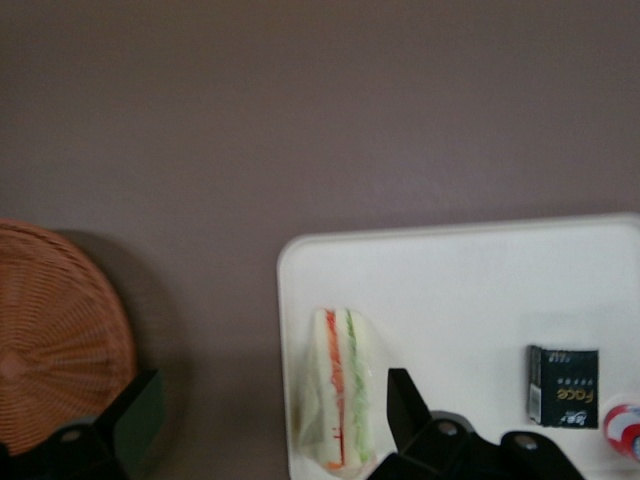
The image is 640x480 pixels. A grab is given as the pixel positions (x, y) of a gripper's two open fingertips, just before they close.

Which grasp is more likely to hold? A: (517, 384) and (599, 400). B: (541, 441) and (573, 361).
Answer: A

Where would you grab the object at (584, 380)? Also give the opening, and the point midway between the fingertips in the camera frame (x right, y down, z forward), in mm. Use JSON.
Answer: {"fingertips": [[514, 404], [602, 397]], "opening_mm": 83, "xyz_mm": [230, 152, 376]}

